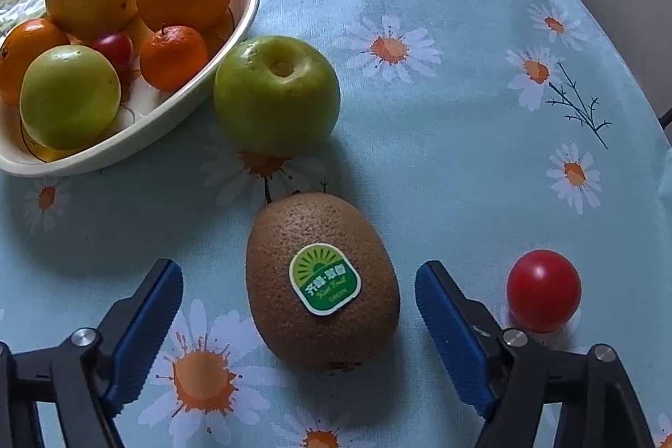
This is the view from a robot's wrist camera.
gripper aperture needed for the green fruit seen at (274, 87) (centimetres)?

Roughly 4.8 cm

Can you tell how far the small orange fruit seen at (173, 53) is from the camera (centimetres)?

Roughly 15.5 cm

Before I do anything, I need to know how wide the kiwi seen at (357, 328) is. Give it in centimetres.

Roughly 4.7 cm

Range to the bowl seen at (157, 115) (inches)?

Roughly 5.2 in

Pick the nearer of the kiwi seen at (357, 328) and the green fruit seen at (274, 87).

The kiwi

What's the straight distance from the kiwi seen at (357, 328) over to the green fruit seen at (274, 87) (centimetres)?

Roughly 8.4 cm

